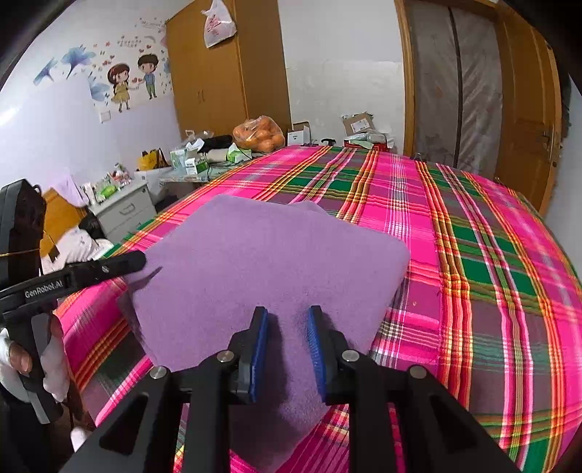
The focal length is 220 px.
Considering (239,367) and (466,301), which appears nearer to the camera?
(239,367)

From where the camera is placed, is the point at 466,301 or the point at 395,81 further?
the point at 395,81

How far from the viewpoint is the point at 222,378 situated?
6.5cm

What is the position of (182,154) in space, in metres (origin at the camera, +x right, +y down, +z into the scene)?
(-0.579, -0.557, 1.033)

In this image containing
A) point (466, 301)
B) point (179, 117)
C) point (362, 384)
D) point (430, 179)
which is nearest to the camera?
point (362, 384)

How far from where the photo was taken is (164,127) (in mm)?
1481

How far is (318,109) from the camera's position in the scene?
1515mm

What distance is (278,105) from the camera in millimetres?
1477

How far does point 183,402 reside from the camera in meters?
0.061

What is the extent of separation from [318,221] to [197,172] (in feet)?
3.311

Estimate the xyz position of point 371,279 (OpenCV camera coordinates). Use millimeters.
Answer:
(55, 15, 138)

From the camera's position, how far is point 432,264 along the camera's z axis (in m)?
0.191

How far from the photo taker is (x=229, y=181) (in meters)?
0.428

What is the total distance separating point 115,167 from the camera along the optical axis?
119.6 centimetres

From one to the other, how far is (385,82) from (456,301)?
168.5cm

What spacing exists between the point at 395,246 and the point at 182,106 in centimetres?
204.0

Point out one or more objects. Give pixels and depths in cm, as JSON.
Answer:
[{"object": "purple fleece garment", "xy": [269, 262], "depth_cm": 15.9}, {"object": "plaid-covered bed", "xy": [473, 254], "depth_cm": 19.3}]

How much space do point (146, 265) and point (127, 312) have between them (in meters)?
0.055
